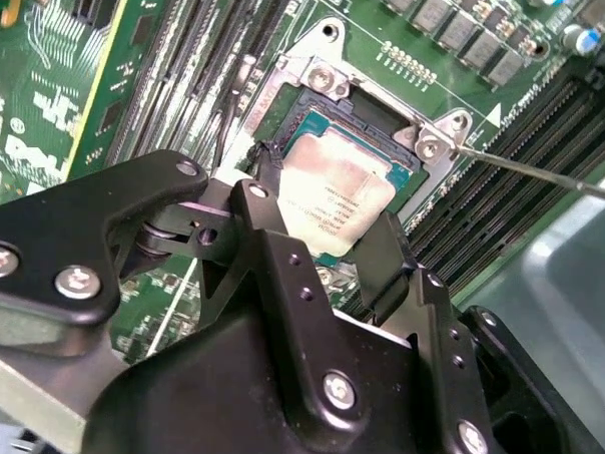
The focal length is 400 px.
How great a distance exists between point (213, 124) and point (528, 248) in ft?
0.462

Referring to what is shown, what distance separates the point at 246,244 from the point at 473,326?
2.73 inches

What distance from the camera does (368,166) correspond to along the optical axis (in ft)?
0.469

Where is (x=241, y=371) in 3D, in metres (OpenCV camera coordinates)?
(-0.010, 0.024, 0.065)

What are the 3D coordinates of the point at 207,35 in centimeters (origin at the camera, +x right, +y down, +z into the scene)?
(-3.1, -6.2, 12.8)

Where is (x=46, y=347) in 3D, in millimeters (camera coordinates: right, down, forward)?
(-40, 19, 61)

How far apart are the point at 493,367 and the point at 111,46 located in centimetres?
13.0

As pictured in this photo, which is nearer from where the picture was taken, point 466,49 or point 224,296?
point 224,296

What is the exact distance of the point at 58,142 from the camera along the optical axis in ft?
0.492

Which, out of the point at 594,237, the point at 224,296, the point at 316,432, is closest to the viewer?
the point at 316,432

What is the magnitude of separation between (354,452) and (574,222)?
0.148 m

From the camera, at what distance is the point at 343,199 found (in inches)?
5.81

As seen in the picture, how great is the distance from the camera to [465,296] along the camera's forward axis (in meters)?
0.186

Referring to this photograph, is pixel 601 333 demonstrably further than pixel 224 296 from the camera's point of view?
Yes

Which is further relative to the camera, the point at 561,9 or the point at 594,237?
the point at 594,237

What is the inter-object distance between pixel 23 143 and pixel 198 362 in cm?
13.8

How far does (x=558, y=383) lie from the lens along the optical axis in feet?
0.448

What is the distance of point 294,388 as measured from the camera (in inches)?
2.45

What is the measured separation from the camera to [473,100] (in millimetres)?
140

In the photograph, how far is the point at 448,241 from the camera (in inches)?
6.69

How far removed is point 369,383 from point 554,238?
13.1 cm

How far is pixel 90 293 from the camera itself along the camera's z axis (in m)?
0.063

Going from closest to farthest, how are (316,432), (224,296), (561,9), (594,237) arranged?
1. (316,432)
2. (224,296)
3. (561,9)
4. (594,237)
